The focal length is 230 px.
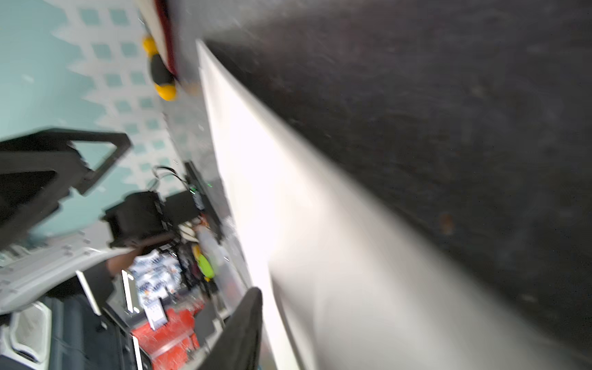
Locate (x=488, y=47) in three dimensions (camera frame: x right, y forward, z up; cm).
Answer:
(4.4, 5.0, 2.9)

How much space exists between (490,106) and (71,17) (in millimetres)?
676

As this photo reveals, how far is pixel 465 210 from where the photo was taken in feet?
0.22

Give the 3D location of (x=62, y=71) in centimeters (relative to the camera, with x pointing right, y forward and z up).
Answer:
(-47.4, 47.6, 21.6)

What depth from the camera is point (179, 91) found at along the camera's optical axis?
37.9cm

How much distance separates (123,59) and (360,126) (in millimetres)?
649

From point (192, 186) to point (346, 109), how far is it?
1.587 ft

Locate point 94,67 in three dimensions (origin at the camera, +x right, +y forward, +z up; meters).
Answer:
(-0.434, 0.502, 0.236)

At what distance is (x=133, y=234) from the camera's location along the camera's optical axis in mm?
390

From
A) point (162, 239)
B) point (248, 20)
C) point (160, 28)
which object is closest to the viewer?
point (248, 20)

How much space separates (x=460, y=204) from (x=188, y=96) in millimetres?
351

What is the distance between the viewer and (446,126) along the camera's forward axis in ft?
0.20

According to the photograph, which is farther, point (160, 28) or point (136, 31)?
point (136, 31)

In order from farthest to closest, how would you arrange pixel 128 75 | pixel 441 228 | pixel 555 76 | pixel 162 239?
pixel 128 75
pixel 162 239
pixel 441 228
pixel 555 76

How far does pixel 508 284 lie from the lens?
0.06 meters

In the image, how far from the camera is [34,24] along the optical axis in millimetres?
422

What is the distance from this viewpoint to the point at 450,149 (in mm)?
63

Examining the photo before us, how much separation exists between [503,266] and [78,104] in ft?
2.40

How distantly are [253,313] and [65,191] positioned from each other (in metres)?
0.19

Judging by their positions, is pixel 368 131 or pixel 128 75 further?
pixel 128 75

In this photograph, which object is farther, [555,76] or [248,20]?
[248,20]

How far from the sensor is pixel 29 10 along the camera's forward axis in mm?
411

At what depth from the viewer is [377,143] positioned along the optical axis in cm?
8.2
